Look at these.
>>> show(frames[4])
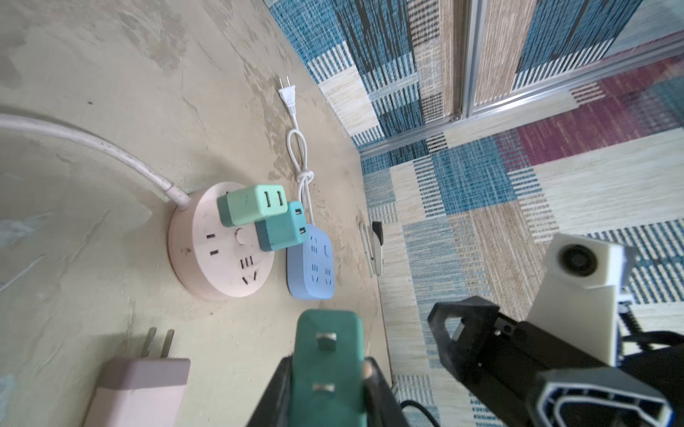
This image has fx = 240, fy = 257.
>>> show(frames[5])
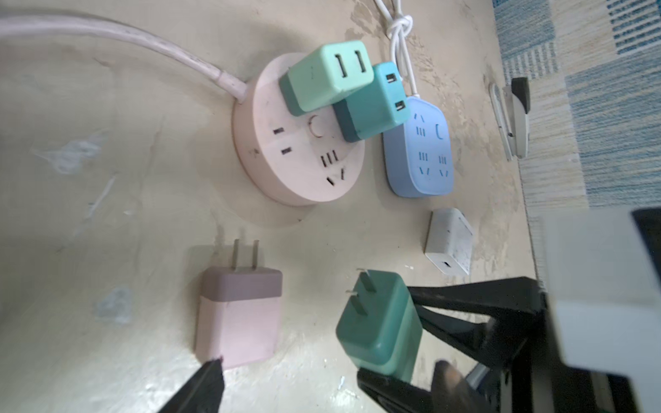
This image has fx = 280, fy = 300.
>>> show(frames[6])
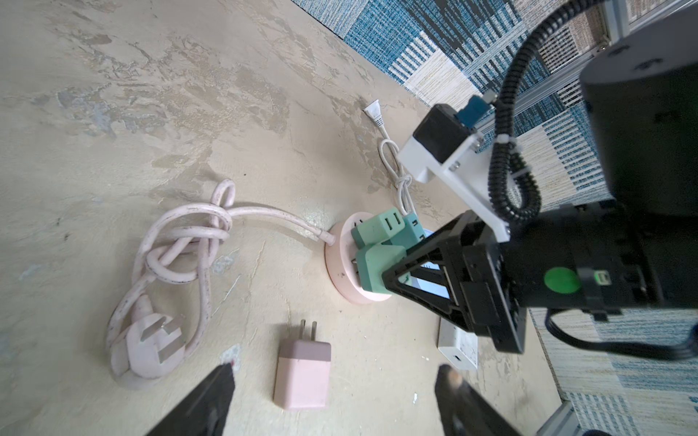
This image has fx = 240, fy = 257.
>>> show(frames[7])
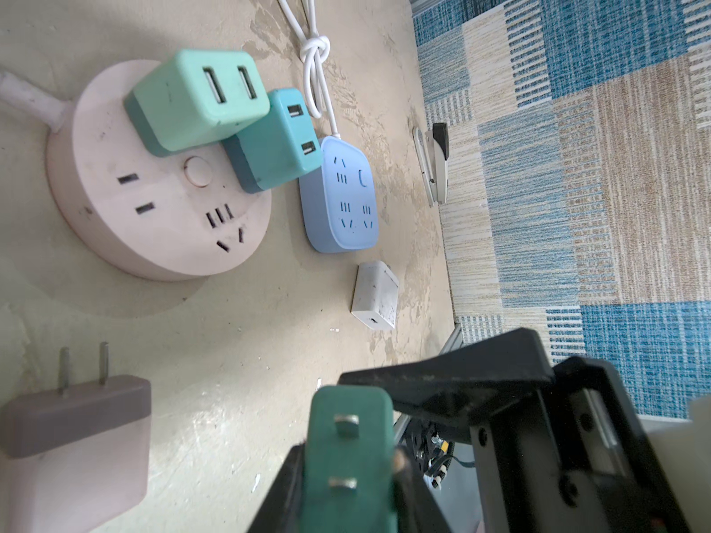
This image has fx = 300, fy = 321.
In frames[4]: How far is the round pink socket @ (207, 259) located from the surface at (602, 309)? The real-world distance between the round pink socket @ (207, 259) and the surface at (602, 309) is approximately 10.9 in.
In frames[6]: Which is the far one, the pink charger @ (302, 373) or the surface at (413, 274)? Of the pair the pink charger @ (302, 373) and the surface at (413, 274), the one farther out is the surface at (413, 274).
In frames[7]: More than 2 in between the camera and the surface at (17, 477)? yes
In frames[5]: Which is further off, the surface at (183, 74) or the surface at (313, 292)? Of the surface at (183, 74) and the surface at (313, 292), the more distant from the viewpoint is the surface at (313, 292).
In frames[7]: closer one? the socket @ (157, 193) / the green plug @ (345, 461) Between the socket @ (157, 193) and the green plug @ (345, 461), the one closer to the camera is the green plug.
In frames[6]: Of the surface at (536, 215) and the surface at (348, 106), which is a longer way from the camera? Given the surface at (536, 215) and the surface at (348, 106), the farther one from the lens is the surface at (348, 106).
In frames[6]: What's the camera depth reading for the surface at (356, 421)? From where the picture was taken, the surface at (356, 421) is about 9.3 in away.
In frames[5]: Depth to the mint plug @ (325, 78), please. By my estimate, the mint plug @ (325, 78) is 5.9 in from the camera.
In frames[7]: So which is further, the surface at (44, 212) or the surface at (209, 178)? Seen from the camera, of the surface at (44, 212) and the surface at (209, 178) the further one is the surface at (209, 178).
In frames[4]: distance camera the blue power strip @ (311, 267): Along the camera's viewing axis, the blue power strip @ (311, 267) is 13.1 in out.
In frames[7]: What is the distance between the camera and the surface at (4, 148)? By my estimate, the surface at (4, 148) is 4.4 in from the camera.
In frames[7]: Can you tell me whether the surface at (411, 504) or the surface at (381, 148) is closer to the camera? From the camera's viewpoint, the closer of the surface at (411, 504) and the surface at (381, 148) is the surface at (411, 504).
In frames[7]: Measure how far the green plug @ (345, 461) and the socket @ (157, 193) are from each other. The vector from the green plug @ (345, 461) to the socket @ (157, 193) has a length of 5.1 in.
